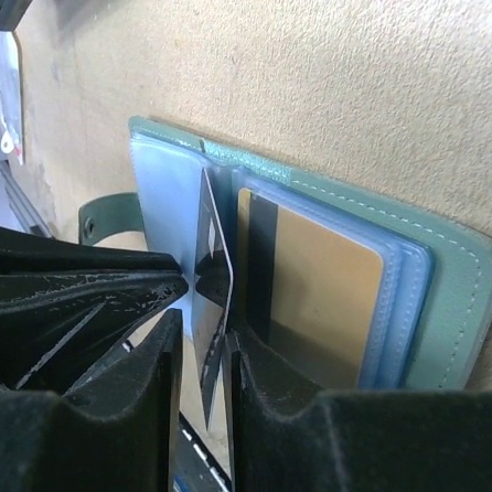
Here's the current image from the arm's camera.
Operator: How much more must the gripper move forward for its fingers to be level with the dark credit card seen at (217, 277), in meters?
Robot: Looks like 0.011 m.
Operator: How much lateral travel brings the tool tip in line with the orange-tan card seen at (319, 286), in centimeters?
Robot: My estimate is 3.1 cm to the right.
